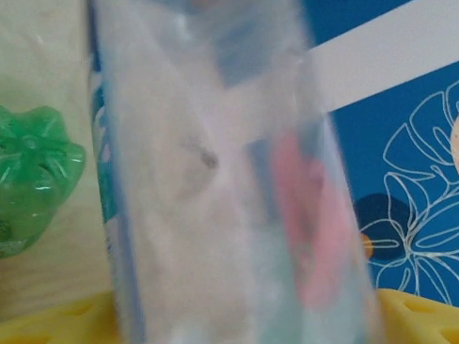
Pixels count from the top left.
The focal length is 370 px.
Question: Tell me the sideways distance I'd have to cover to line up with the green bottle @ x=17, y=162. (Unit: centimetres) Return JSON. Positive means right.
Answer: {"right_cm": -12.1}

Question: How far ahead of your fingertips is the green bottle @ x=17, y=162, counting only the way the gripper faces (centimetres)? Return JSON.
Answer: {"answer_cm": 10.8}

